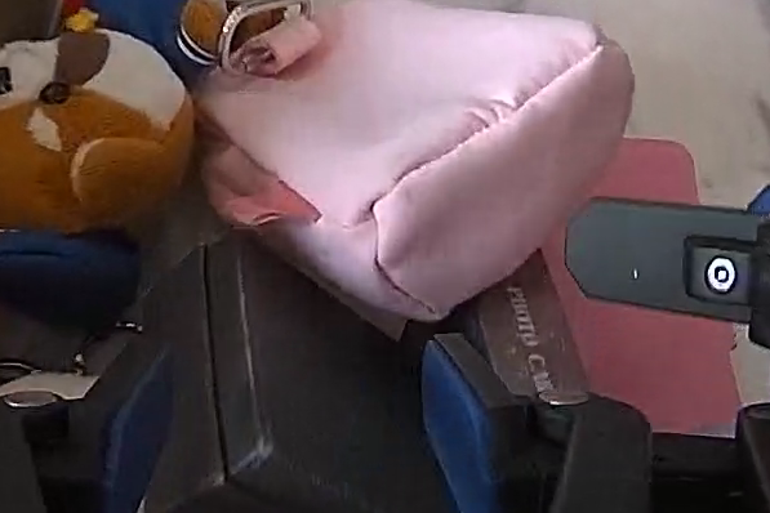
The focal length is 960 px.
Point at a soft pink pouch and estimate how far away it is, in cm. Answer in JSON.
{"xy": [424, 148], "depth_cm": 20.4}
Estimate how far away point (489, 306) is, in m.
0.221
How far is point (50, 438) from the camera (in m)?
0.097
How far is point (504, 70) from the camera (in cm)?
22.3
